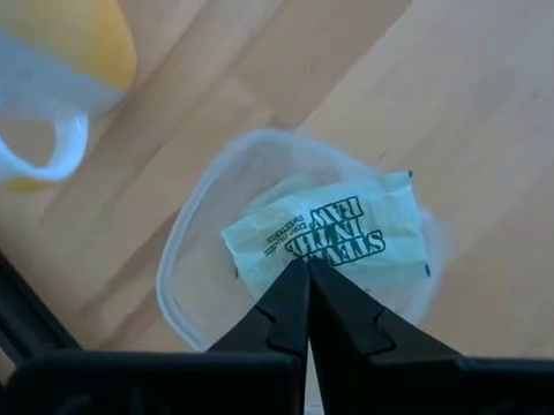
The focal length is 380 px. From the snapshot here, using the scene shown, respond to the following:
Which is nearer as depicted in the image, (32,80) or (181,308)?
(32,80)

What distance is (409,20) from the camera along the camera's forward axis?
177mm

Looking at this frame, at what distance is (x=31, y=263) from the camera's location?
0.201m

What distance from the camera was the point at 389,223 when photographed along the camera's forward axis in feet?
0.354

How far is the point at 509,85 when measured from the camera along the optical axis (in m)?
0.170

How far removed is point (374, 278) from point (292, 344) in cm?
5.4

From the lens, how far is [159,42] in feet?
0.636

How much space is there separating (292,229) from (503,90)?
12.9 centimetres

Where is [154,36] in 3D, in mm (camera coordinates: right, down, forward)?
(-65, -91, 194)

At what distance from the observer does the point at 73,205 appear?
198 millimetres

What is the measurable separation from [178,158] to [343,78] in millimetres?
91

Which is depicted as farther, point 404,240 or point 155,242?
point 155,242

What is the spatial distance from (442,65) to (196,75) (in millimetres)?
118

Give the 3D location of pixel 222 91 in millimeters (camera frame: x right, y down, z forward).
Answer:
(-28, -59, 188)

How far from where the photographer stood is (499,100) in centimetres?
17.0

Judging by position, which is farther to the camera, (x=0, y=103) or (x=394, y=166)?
(x=394, y=166)

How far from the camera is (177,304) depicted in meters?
0.188

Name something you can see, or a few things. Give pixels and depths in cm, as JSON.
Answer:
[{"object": "bin", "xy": [177, 247], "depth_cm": 18.9}, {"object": "light green packet", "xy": [331, 225], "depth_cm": 10.8}]
